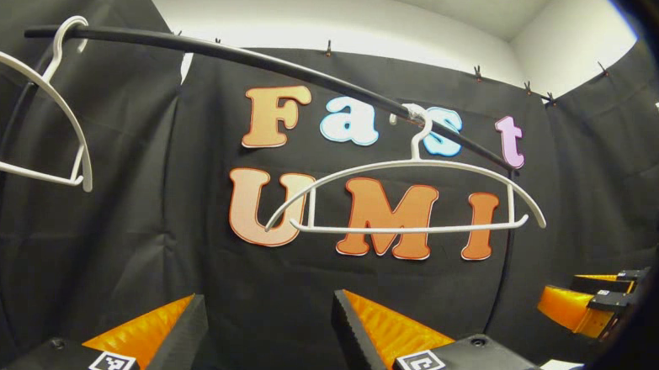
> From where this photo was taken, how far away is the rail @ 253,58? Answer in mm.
261 millimeters
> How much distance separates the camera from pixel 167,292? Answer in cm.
86.0 centimeters
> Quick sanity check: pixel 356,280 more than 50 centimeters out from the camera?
Yes
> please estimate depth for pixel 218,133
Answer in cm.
109.1 centimeters
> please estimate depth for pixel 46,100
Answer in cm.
35.2 centimeters
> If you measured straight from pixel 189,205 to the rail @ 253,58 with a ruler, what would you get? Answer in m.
0.922 meters
